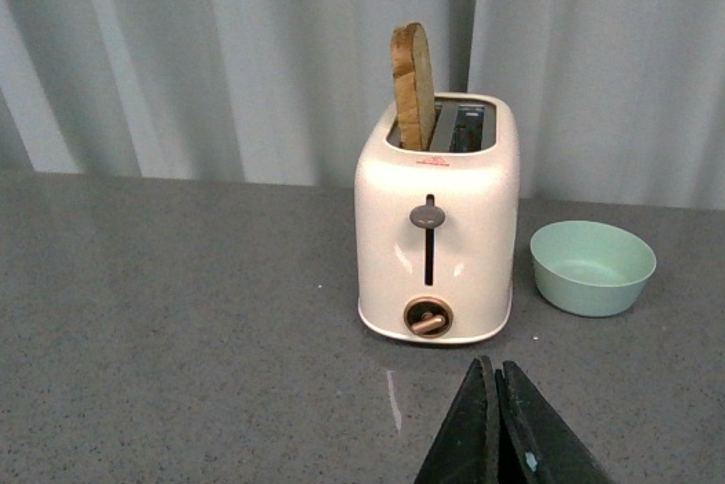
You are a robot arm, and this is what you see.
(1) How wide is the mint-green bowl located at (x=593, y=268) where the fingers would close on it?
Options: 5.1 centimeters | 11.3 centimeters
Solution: 11.3 centimeters
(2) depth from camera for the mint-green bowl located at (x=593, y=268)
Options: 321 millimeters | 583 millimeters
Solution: 583 millimeters
